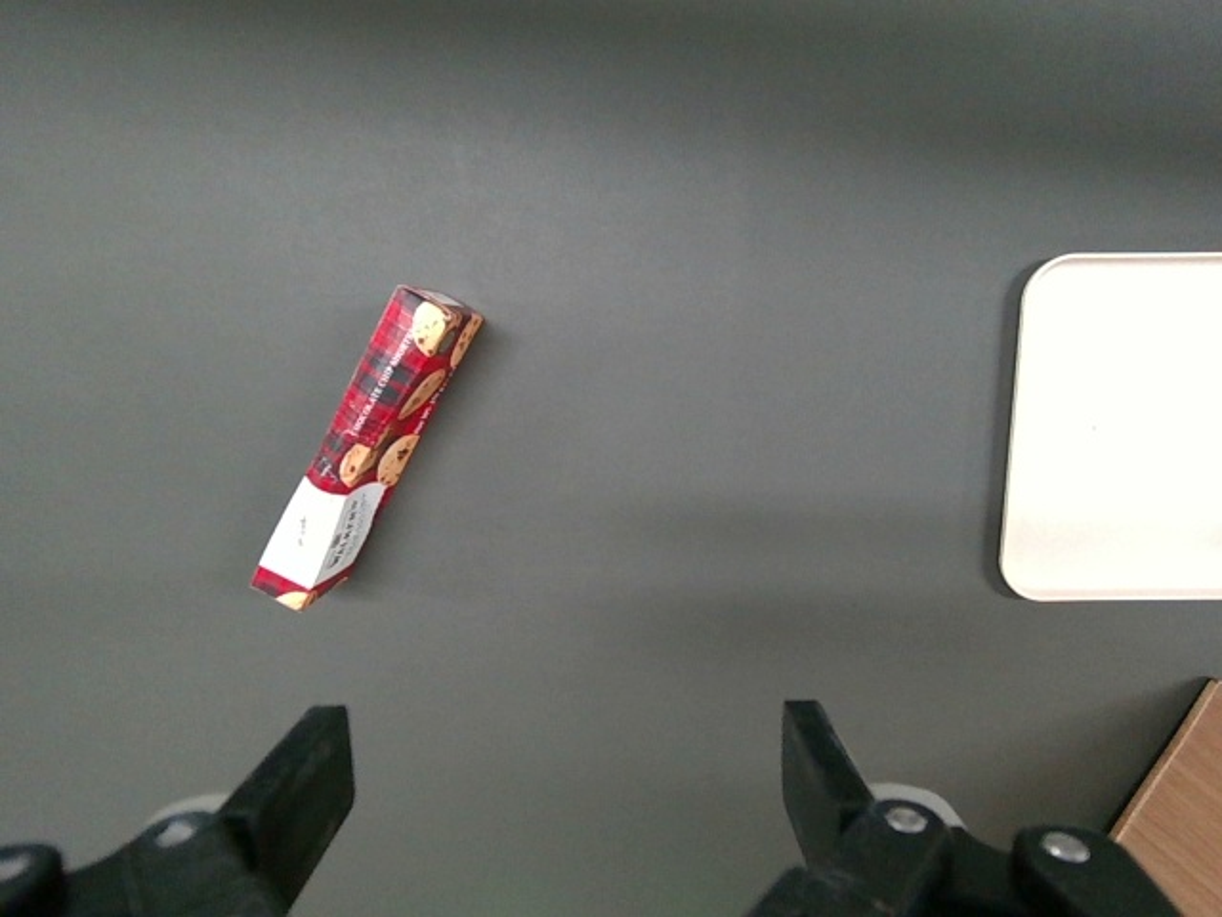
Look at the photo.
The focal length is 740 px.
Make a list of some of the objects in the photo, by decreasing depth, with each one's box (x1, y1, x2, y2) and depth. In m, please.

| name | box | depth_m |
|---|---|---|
| white tray | [1001, 254, 1222, 600] | 0.559 |
| red cookie box | [252, 287, 483, 611] | 0.449 |

